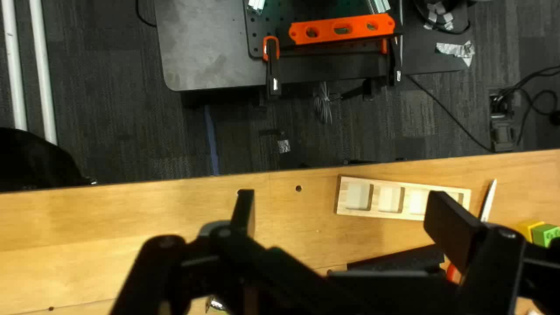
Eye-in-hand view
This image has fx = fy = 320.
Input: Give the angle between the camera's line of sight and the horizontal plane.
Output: 78°
